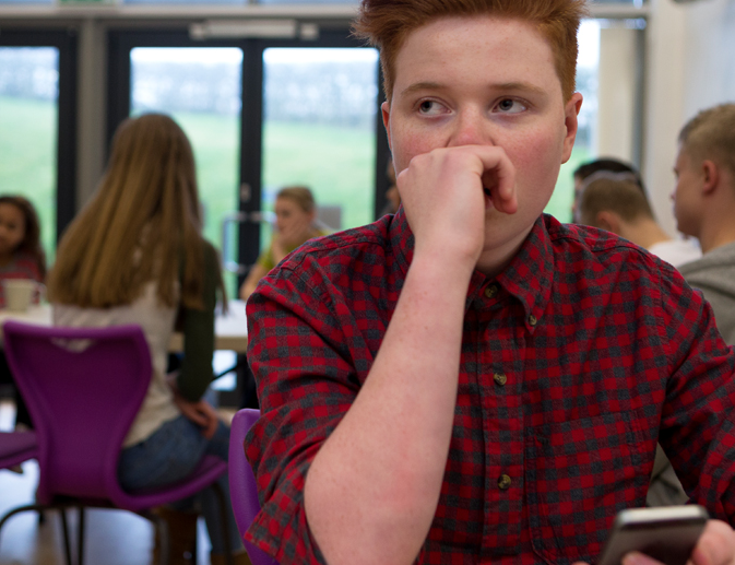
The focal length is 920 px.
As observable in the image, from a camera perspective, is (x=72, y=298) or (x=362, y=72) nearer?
(x=72, y=298)

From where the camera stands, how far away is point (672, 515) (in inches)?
24.7

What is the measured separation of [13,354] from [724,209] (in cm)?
181

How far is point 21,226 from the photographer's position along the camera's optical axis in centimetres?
404

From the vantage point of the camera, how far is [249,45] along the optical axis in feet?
20.2

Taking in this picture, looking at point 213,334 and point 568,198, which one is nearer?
point 213,334

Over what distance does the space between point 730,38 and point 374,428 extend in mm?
4427

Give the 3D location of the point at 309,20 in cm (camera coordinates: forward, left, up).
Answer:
(608, 39, 175)

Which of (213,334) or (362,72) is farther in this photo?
(362,72)

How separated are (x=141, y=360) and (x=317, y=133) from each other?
4.10 m

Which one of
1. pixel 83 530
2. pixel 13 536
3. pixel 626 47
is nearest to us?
pixel 83 530

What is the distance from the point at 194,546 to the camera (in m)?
2.93

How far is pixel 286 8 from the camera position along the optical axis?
19.9 ft

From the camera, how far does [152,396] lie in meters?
2.48

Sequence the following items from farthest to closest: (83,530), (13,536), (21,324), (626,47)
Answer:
(626,47), (13,536), (83,530), (21,324)

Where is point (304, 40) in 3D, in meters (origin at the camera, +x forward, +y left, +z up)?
(6.12, 0.42, 1.62)

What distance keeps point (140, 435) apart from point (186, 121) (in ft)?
13.4

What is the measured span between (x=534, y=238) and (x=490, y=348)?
0.44 feet

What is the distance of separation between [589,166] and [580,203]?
0.93m

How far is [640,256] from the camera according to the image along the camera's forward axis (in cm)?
109

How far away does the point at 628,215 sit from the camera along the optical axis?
9.90 ft

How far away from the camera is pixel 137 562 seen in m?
3.35

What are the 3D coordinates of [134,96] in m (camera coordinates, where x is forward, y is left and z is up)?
(6.24, 1.60, 1.28)
